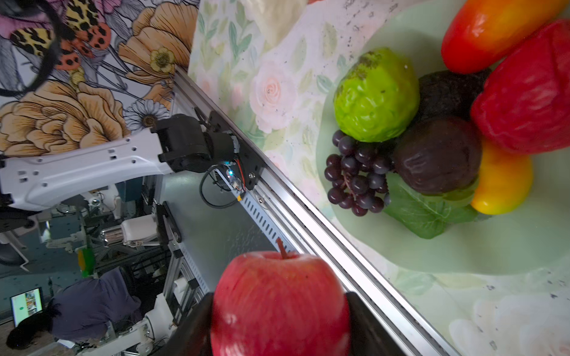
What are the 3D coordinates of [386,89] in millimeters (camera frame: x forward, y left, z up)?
(161, -78, 63)

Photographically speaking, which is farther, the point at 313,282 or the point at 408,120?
the point at 408,120

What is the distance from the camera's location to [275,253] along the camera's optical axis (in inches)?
3.74

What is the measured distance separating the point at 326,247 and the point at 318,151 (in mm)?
161

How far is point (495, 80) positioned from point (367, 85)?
0.265 ft

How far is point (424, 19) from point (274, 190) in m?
0.294

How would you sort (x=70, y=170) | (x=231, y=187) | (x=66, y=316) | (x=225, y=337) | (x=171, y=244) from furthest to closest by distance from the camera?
(x=66, y=316), (x=171, y=244), (x=231, y=187), (x=70, y=170), (x=225, y=337)

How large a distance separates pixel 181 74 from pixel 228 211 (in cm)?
37.6

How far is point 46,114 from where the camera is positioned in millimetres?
454

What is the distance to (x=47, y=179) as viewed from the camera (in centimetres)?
26.6

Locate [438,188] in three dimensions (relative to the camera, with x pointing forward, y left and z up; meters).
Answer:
(0.163, -0.120, -0.008)

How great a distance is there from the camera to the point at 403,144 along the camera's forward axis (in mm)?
172

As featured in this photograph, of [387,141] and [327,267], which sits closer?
[327,267]

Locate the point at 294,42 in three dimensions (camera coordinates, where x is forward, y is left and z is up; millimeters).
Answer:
(331, -14, 198)

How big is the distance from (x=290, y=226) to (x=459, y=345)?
25.9cm

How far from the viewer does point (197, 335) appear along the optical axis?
69 millimetres

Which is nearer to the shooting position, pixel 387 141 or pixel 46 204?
pixel 387 141

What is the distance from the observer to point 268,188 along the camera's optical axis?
40.5 centimetres

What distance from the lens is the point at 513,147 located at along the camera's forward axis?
14.0 centimetres

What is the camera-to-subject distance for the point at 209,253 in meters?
0.576

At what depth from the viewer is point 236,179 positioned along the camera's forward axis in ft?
1.479

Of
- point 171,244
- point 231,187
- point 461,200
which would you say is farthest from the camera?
point 171,244

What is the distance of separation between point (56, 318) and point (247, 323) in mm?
2723
